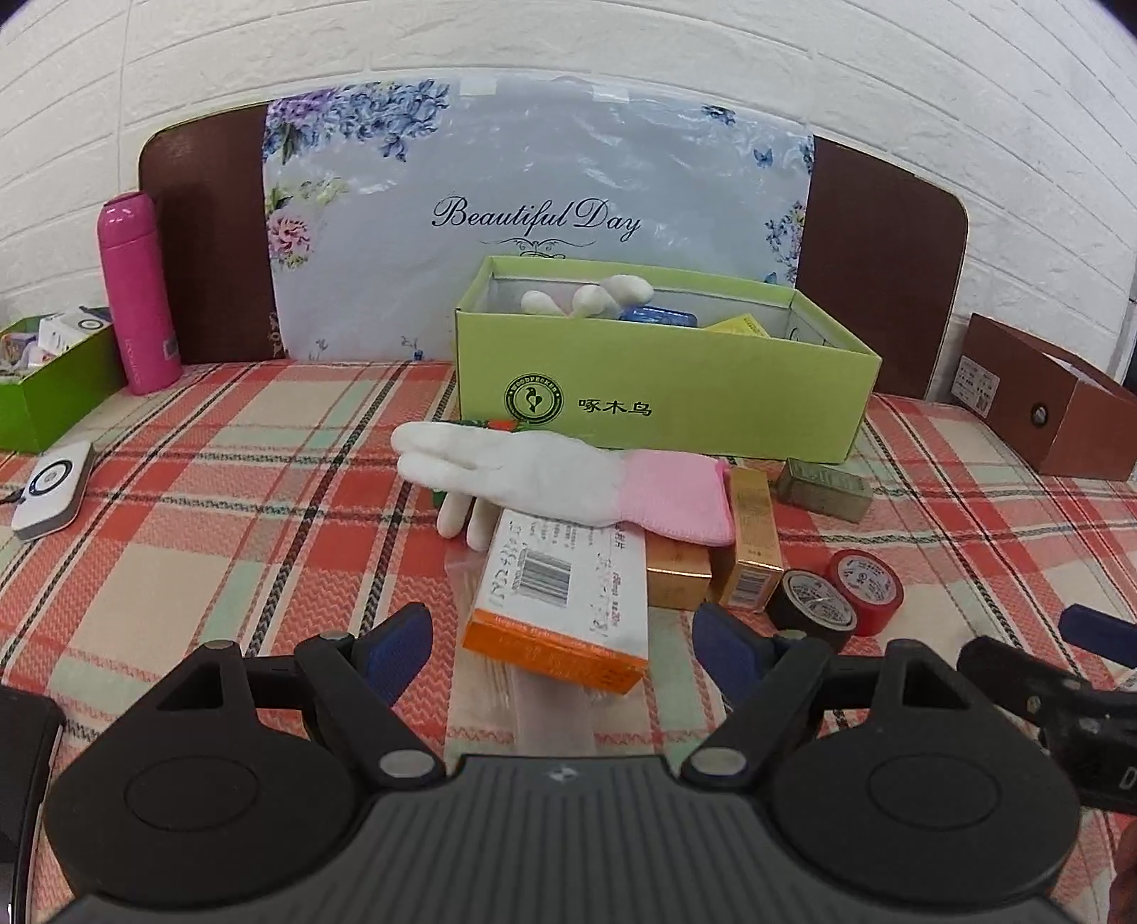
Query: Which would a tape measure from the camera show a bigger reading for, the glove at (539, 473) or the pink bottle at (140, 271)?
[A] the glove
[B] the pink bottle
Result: B
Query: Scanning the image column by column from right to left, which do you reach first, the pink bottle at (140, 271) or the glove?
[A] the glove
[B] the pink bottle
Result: A
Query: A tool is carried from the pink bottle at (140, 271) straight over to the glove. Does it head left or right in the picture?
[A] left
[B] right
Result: B
